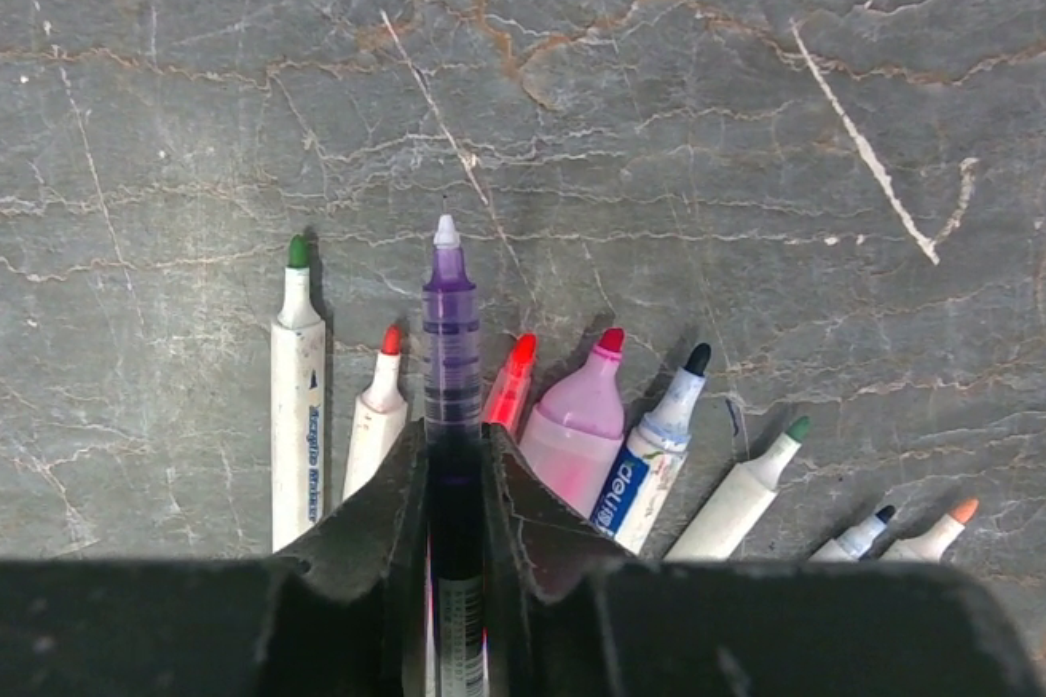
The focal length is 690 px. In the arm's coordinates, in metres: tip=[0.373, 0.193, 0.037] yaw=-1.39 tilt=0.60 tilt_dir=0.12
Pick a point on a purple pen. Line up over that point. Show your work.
Purple pen: pixel (447, 292)
Where the gripper would land: (454, 394)
Offset right in the picture ≈ -0.002 m
Offset up in the picture ≈ 0.037 m
Picture right, in the arm's axes = (cos(yaw), sin(yaw)) = (cos(-1.39), sin(-1.39)) = (0.180, -0.984)
Picture up, in the arm's axes = (-sin(yaw), cos(yaw)) = (0.984, 0.180)
Move = offset right × picture right + offset up × picture up = -0.002 × (0.180, -0.984) + 0.037 × (0.984, 0.180) = (0.036, 0.009) m
Target = tip + move = (0.373, 0.193) + (0.036, 0.009) = (0.409, 0.202) m
Distance to move = √(0.036² + 0.009²) = 0.037 m
Lined up already (within 0.02 m)? 0.037 ≥ 0.02, so no
